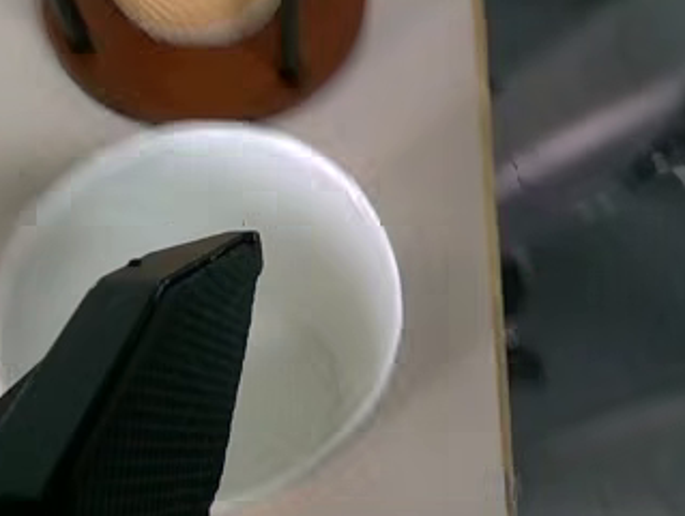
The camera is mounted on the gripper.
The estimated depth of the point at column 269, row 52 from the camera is 27.3 centimetres.
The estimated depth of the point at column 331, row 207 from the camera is 18.2 centimetres.
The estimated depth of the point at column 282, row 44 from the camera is 24.9 centimetres.
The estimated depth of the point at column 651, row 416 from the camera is 38.7 centimetres.
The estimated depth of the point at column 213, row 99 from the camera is 26.7 centimetres.
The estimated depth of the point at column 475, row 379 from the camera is 24.7 centimetres.
